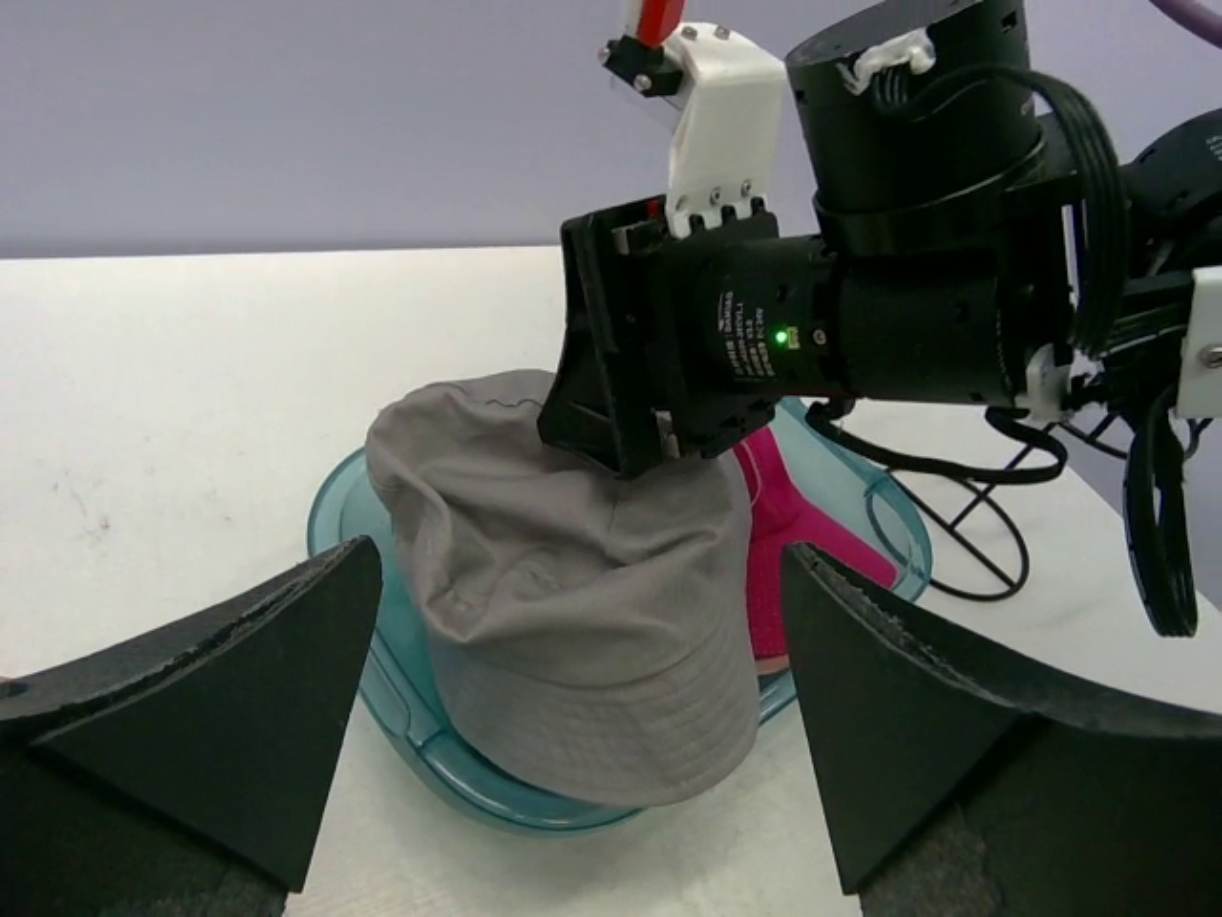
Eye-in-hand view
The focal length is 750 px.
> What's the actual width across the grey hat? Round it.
6 inches
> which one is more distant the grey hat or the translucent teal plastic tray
The translucent teal plastic tray
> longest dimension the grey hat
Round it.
8 inches
